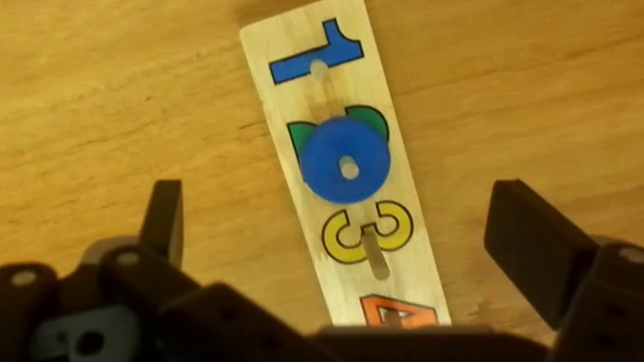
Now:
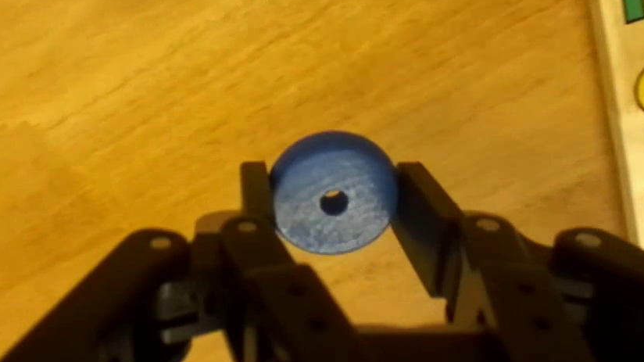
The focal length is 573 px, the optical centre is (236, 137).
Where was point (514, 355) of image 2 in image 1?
on the gripper
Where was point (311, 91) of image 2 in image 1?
[119, 197]
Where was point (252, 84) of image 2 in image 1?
[65, 176]
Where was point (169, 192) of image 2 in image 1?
out of view
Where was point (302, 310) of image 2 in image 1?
on the gripper
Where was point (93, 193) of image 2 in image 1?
out of view
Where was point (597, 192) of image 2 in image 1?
hidden
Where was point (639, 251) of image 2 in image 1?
on the gripper
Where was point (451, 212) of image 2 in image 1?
on the gripper
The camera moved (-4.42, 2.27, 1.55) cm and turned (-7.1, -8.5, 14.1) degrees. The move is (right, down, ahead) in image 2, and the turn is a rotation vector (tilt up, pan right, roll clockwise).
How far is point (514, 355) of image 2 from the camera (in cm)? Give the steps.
Same point in image 1: it moves with the camera, so can't triangulate
Estimated depth ≈ 8.1 cm
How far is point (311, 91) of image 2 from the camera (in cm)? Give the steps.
Same point in image 1: (119, 197)
Lens distortion: small
Without the rotation = (119, 197) rotated by (7.1, 8.5, -14.1) degrees = (214, 142)
Disparity in x = 214 − 311 = -97 px
Pixels from centre = 214 − 236 = -22 px
Depth = (focal length × move right − pixels from centre × move ahead) / disparity = (573 × (-4.42) − (-22) × 1.55) / (-97) = (-2532.66 − (-34.1)) / (-97) = -2498.56 / (-97) = 25.8 cm
